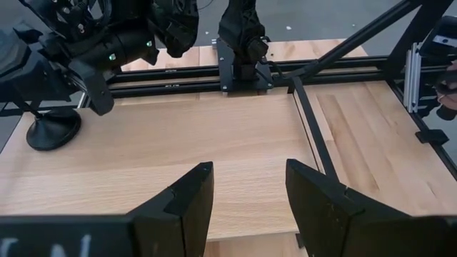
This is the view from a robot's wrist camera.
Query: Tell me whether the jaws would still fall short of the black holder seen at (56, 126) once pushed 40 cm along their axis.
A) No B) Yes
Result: A
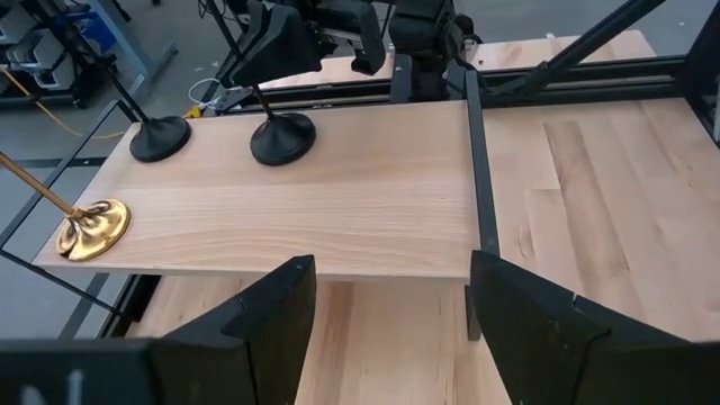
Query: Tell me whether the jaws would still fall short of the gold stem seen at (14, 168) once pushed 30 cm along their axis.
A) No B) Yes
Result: A
